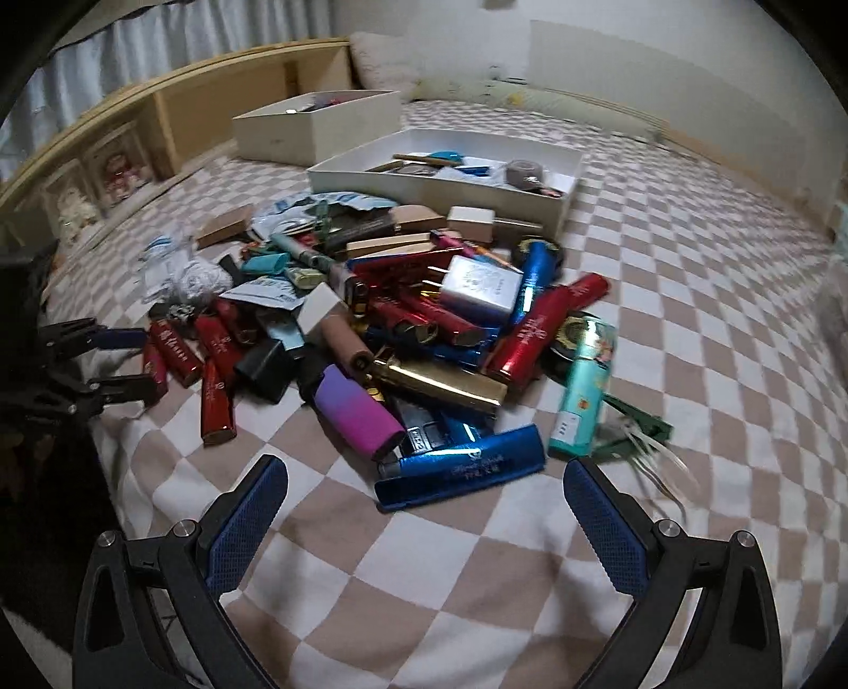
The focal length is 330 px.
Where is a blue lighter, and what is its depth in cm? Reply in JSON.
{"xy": [575, 424], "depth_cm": 14.9}
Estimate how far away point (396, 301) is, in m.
0.196
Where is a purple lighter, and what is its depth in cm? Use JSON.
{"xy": [363, 422], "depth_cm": 14.3}
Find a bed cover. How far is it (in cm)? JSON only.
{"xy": [487, 589], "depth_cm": 10.9}
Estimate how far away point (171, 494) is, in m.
0.128
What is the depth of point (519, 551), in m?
0.120
